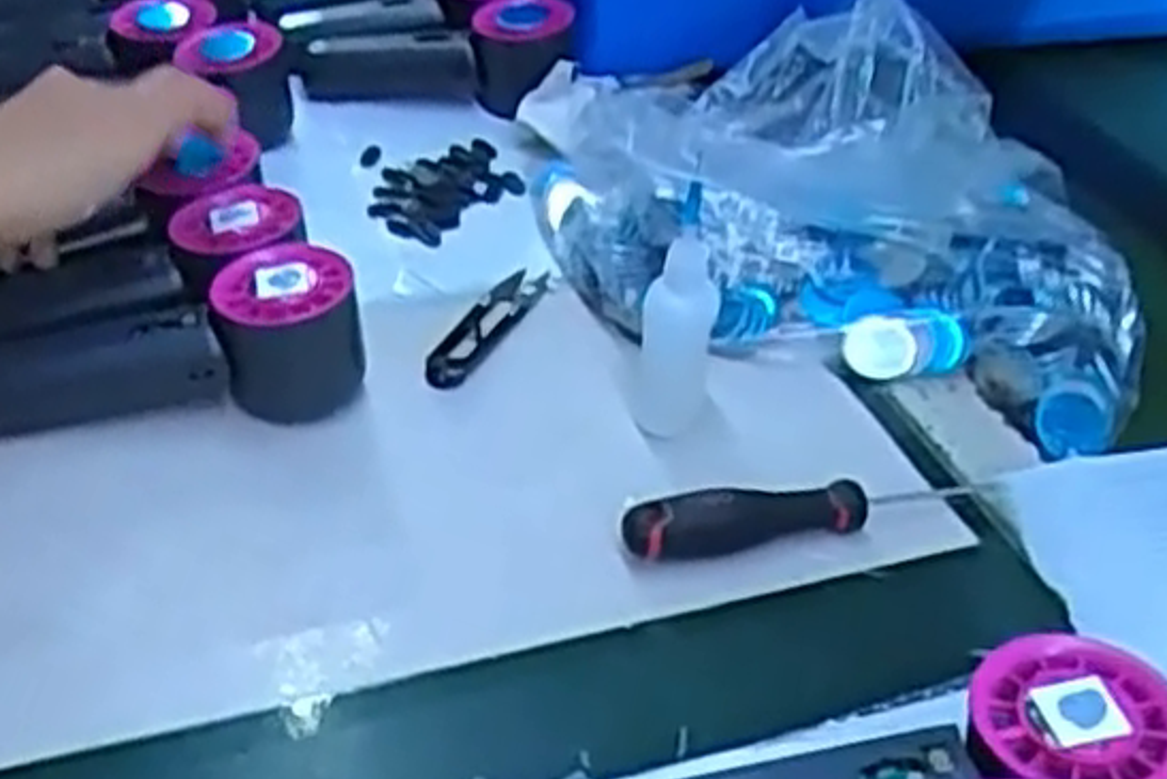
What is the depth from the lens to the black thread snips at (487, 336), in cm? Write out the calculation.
Edges: (547, 272), (436, 389)
True span across the view ≈ 7.1 cm
Apparent span = √((547 − 436)² + (389 − 272)²) = 161 px
Focal length ≈ 1430 px
Distance = focal length × true span / apparent span = 1430 × 7.1 / 161 = 63.1 cm
